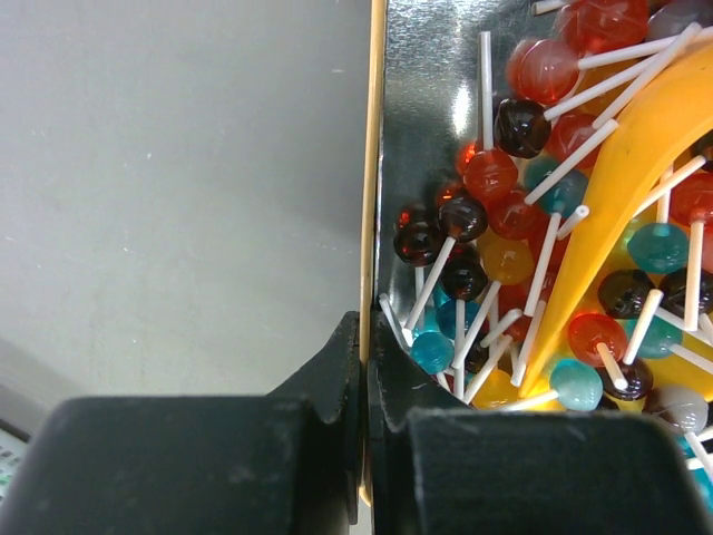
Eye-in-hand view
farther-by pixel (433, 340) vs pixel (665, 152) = 2.2 inches
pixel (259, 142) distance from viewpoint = 6.8 inches
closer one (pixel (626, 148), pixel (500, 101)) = pixel (626, 148)
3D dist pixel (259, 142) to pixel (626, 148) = 5.0 inches
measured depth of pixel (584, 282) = 4.0 inches
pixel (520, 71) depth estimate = 4.6 inches
